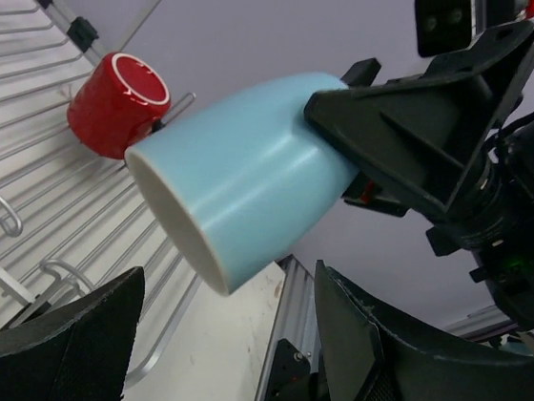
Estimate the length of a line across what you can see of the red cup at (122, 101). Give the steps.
Real size ≈ 11.4 cm
Opposite edges: (88, 147), (149, 66)
Apparent size = sqrt((149 - 88)^2 + (147 - 66)^2) = 101 px
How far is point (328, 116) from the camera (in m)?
0.15
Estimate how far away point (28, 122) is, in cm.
42.5
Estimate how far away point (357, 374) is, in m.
0.10
